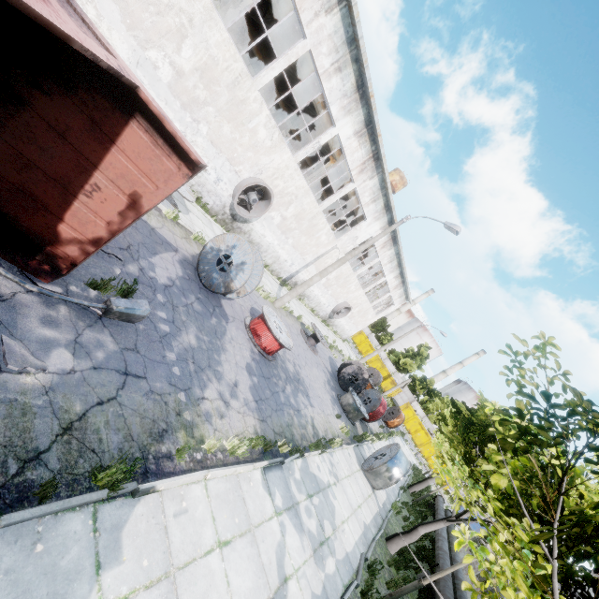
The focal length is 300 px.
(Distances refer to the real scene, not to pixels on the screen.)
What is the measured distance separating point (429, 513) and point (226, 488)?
21.3m

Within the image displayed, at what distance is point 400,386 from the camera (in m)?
45.0

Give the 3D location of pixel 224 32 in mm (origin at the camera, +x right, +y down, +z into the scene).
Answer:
(-2675, -9486, 10633)

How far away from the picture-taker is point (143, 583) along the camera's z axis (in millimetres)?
3543

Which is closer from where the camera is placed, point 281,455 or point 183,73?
point 281,455

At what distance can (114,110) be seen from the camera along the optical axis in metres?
3.84

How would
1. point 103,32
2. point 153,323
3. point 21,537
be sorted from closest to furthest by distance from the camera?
point 21,537, point 153,323, point 103,32

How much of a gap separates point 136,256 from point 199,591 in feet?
21.8

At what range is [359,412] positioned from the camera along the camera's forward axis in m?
17.3

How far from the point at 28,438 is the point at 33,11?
3.96 metres

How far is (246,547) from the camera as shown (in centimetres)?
522

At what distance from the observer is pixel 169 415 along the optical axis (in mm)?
5430

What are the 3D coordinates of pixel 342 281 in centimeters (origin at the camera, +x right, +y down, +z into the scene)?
(390, -167, 2745)

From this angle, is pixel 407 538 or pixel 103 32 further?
pixel 407 538

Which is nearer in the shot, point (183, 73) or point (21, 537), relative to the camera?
point (21, 537)

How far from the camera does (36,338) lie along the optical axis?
4098mm

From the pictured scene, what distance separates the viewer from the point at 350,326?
36.6 metres

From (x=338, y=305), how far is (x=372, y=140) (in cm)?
1670

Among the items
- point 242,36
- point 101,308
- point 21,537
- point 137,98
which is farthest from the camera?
point 242,36

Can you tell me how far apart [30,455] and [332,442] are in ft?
34.1

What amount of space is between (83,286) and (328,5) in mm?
13354

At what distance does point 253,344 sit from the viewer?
35.9ft

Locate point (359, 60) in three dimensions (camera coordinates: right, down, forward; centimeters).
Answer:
(266, -1052, 1318)
